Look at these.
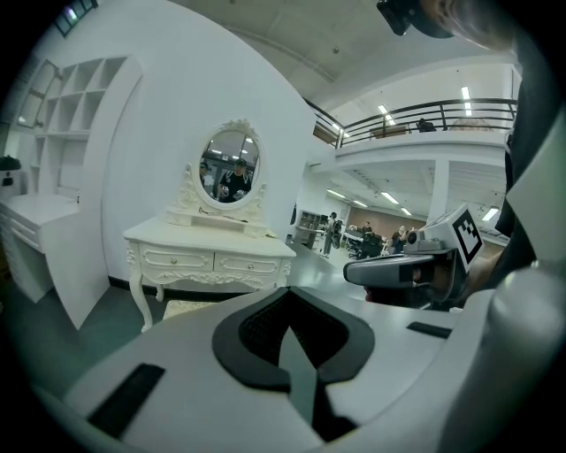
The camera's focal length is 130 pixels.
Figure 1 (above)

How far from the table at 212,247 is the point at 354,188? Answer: Roughly 192.5 inches in a straight line.
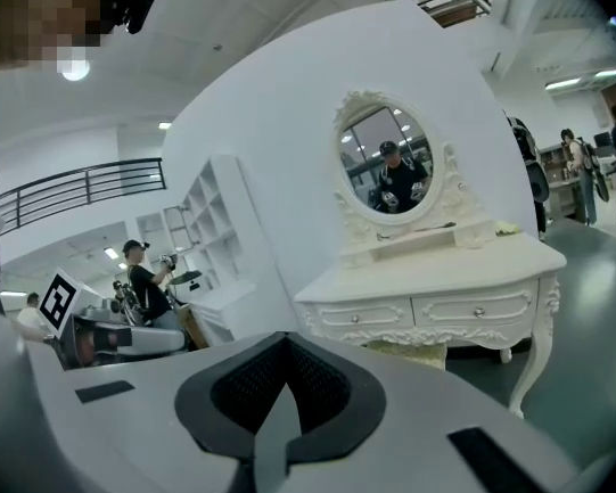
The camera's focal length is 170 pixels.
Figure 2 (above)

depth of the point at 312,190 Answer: Somewhere near 40.3 inches.
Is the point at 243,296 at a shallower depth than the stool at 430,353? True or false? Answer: false
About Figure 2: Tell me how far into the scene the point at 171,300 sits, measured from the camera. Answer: Approximately 76.8 inches.
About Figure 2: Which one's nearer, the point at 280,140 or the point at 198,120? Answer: Should be the point at 280,140.
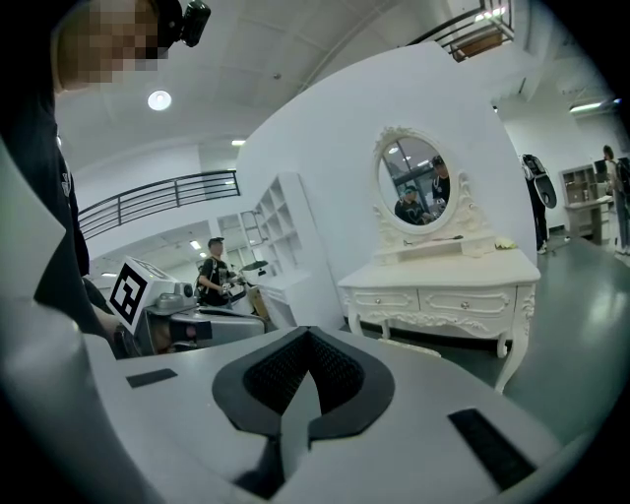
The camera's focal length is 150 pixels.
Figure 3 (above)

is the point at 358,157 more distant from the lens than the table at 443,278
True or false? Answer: true
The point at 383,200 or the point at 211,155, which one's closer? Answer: The point at 383,200 is nearer the lens.
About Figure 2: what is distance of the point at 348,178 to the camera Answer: The depth is 35.3 inches.
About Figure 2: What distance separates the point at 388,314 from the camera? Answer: It's 21.5 inches away.
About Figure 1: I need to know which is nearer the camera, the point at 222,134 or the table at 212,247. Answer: The nearer one is the table at 212,247.
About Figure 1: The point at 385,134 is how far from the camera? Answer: Close to 83.3 inches.
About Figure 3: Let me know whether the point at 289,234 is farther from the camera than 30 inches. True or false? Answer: true
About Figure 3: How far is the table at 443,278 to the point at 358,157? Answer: Roughly 38.0 inches.
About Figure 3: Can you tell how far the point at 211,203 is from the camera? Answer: The camera is 112.9 inches from the point at 211,203.
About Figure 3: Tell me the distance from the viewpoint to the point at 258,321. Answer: It's 6.3 inches away.
